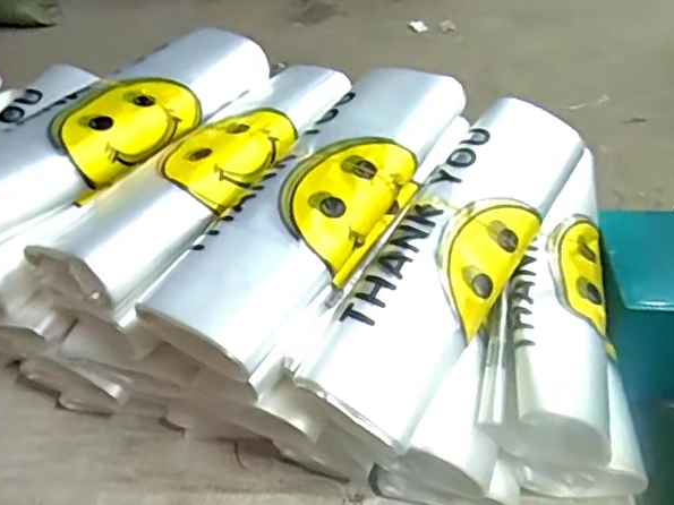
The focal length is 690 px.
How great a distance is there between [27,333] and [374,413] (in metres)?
0.267

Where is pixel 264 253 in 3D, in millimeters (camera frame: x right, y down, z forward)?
(-46, 0, 438)

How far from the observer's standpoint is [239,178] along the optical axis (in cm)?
51.1

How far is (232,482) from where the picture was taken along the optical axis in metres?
0.496

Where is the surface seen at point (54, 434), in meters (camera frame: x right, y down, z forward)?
(-0.215, 0.139, 0.530)

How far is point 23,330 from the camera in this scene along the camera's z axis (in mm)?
510

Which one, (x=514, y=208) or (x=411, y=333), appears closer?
(x=411, y=333)

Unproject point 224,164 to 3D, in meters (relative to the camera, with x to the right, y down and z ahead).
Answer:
(-0.083, -0.065, 0.509)

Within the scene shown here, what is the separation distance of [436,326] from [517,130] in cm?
19.0

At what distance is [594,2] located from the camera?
248.6cm

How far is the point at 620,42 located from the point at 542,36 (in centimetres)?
26.8

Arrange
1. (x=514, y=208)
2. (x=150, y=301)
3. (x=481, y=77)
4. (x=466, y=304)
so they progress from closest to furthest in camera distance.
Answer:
1. (x=150, y=301)
2. (x=466, y=304)
3. (x=514, y=208)
4. (x=481, y=77)

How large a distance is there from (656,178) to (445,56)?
88.8 centimetres

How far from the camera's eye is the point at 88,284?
0.444 m

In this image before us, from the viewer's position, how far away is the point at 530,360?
1.481ft

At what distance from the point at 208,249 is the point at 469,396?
20.2 cm

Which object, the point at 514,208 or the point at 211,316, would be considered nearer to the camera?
the point at 211,316

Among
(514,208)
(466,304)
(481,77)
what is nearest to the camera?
(466,304)

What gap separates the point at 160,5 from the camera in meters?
2.580

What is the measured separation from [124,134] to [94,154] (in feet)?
0.095

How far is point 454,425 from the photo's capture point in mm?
462

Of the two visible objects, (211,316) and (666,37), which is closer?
(211,316)

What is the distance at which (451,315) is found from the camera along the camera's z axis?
45.9 cm
